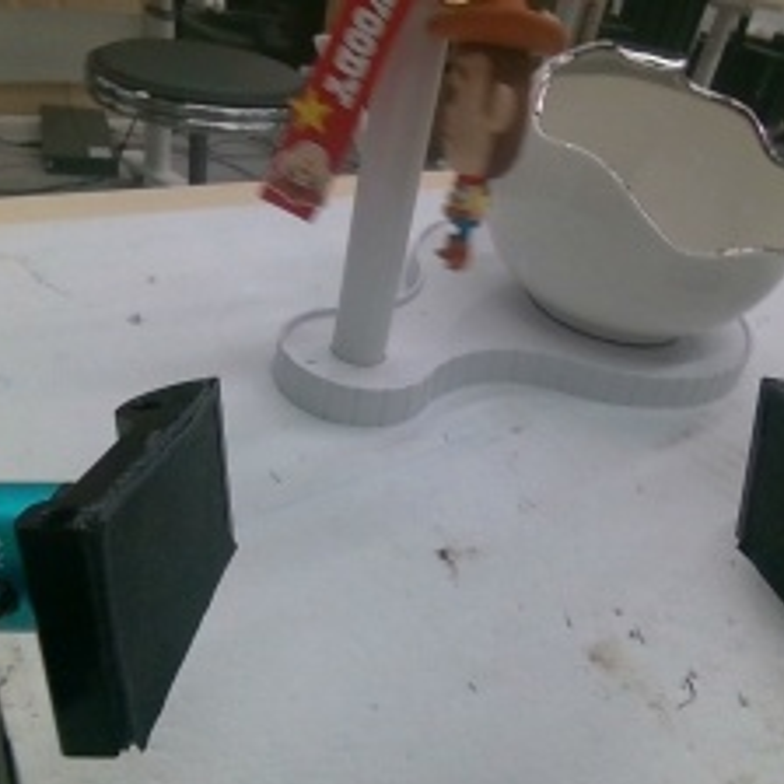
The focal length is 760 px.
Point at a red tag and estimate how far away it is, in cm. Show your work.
Pixel: (330, 103)
Opposite edges: (306, 88), (360, 111)
Size in the image = sqrt((360 - 306)**2 + (111 - 88)**2) = 59 px
Actual size ~ 1.5 cm
Distance = focal length * actual size / size in the image = 760 * 1.5 / 59 = 19.3 cm
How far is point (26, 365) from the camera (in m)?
0.251
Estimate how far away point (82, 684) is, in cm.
7.2
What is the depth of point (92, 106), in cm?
204.4
